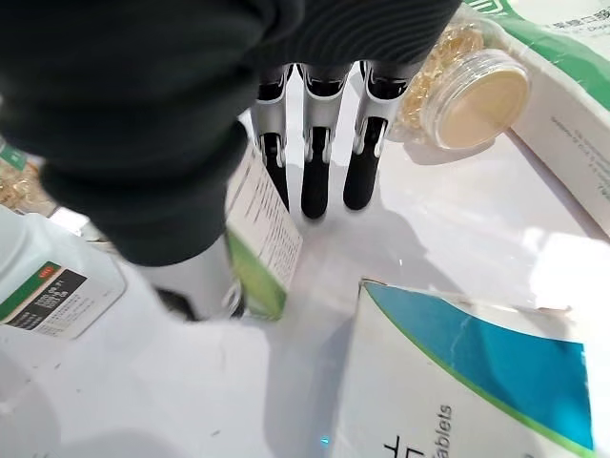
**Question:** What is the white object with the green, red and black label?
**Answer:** It is a white plastic bottle lying on its side.

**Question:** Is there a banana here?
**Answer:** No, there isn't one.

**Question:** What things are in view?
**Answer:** A robot hand, several medicine-style boxes, a white bottle, a clear round container and a green-and-white packet are on a white surface.

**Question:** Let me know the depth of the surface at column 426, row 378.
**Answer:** I'd estimate 7.5 cm.

